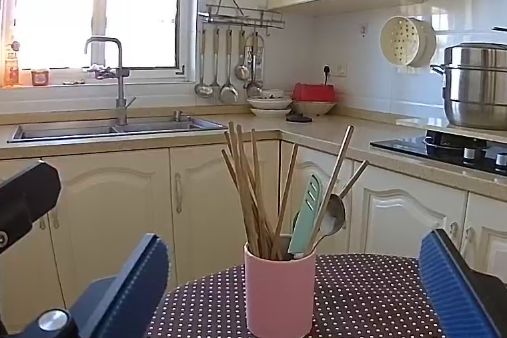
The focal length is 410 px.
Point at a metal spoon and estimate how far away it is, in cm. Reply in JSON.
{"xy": [230, 95], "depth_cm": 200.6}
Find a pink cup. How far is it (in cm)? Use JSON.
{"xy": [278, 288], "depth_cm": 42.1}
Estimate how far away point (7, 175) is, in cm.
101.4
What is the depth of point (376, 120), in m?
1.92
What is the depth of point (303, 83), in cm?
211.5
